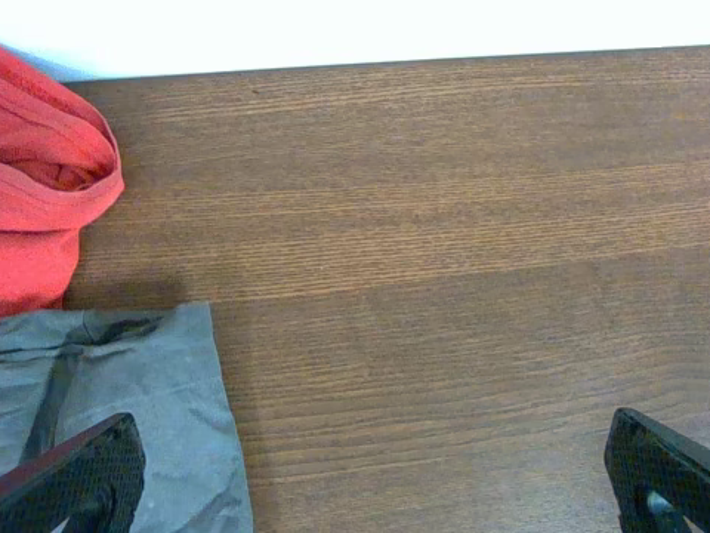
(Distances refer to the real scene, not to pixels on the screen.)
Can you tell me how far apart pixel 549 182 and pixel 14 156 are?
1.040 feet

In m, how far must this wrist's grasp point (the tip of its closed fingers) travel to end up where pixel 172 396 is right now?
0.174

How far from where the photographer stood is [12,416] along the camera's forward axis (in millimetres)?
238

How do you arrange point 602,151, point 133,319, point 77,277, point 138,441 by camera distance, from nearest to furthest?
point 138,441, point 133,319, point 77,277, point 602,151

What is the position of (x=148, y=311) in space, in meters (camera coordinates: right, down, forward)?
(-0.113, 0.025, 0.269)

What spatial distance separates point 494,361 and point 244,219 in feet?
0.575

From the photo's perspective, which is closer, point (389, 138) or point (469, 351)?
point (469, 351)

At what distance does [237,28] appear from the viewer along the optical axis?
276mm

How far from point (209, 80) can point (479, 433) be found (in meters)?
0.276

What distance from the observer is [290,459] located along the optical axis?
0.273 meters

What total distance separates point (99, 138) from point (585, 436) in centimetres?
33.2

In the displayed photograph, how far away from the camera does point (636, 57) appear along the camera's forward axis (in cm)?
33.4

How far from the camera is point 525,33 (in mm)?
307

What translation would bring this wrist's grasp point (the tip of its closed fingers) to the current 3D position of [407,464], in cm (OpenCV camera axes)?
(2.7, 8.0, 18.1)

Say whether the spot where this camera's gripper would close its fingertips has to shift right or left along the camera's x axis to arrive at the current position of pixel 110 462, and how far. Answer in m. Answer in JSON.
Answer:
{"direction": "left", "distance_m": 0.047}

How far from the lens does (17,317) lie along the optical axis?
0.836ft

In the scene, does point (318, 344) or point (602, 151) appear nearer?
point (318, 344)

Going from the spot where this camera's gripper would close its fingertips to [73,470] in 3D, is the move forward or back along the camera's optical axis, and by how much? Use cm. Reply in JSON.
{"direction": "back", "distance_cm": 1.9}

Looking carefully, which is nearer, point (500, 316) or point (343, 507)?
point (343, 507)

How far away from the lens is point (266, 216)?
0.976ft

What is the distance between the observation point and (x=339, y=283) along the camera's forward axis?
11.52 inches

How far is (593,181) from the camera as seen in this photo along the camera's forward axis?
0.314m

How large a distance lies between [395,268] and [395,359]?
0.055m

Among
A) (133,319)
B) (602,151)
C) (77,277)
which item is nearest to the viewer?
(133,319)

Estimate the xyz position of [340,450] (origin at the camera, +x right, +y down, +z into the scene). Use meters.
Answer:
(-0.008, 0.106, 0.275)

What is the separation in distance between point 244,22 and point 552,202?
0.217 metres

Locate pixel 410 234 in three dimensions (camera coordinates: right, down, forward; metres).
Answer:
(0.035, -0.020, 0.301)
